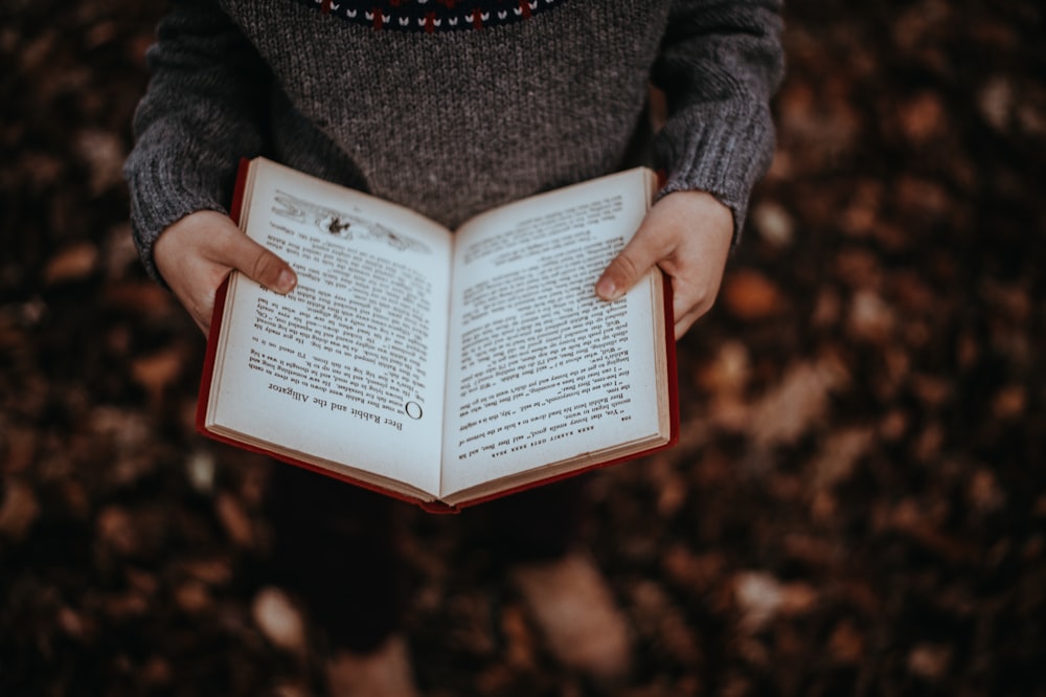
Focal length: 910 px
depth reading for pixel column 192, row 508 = 80.3 cm.
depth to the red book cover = 47.0 cm.
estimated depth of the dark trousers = 66.9 cm.
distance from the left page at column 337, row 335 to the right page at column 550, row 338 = 11.1 cm.
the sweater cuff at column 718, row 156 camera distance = 48.8 cm.
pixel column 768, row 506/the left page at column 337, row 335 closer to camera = The left page at column 337, row 335.
